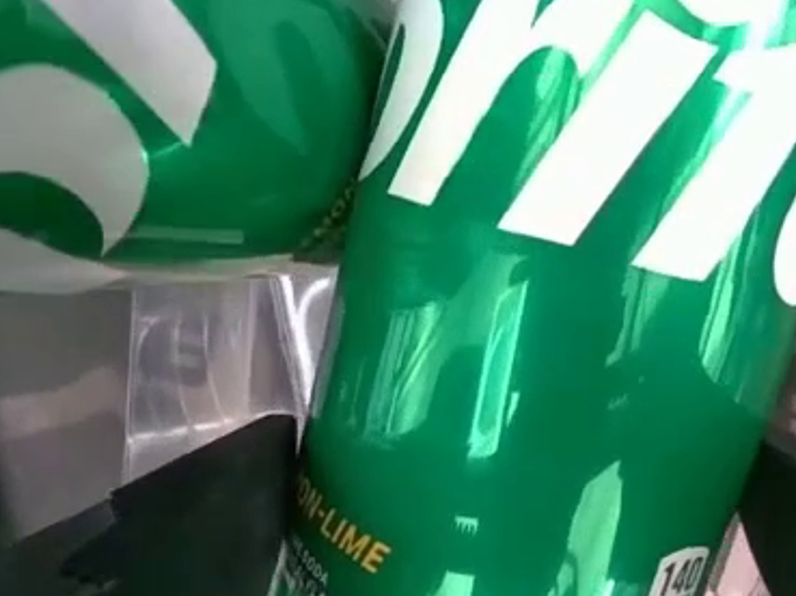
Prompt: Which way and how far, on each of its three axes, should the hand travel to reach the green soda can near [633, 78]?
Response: Right by 8 millimeters, up by 55 millimeters, back by 23 millimeters

